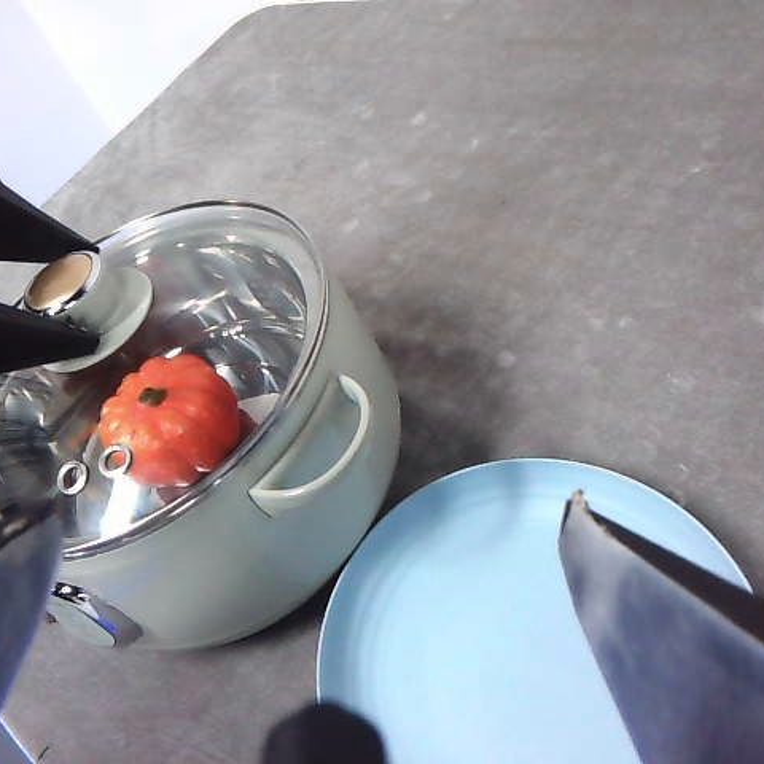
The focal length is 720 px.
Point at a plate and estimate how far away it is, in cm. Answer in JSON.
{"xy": [492, 621], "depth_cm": 8.7}
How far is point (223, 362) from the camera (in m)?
0.497
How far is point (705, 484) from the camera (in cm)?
36.0
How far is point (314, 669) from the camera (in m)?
0.390
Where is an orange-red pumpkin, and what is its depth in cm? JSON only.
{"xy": [171, 417], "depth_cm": 39.5}
